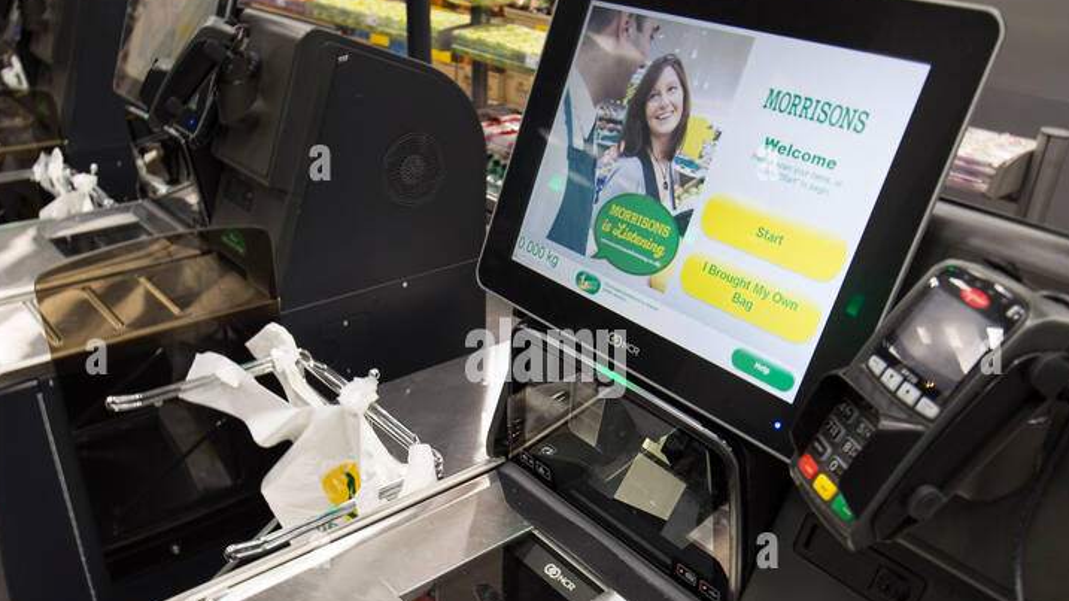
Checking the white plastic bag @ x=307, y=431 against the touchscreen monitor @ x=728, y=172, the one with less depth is the touchscreen monitor.
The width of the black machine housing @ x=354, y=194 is 46.5cm.
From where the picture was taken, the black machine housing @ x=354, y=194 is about 126.7cm away.
